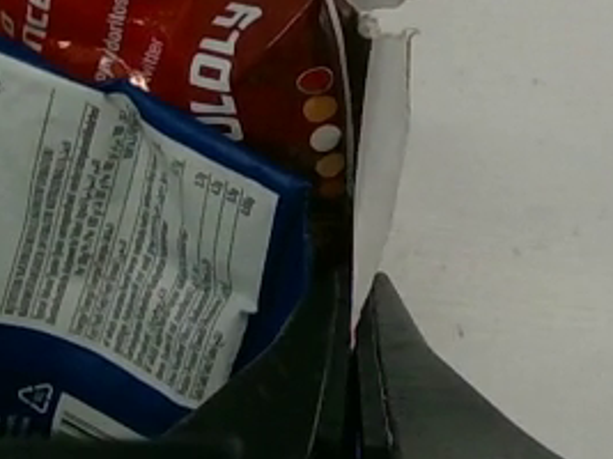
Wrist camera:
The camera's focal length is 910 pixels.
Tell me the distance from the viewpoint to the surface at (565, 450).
37.6 centimetres

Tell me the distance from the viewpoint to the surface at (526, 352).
37.7 centimetres

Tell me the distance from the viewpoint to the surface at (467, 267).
37.9 centimetres

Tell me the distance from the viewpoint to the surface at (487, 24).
38.4 centimetres

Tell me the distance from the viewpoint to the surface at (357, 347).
11.0 centimetres

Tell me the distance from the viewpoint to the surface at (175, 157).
15.2 centimetres

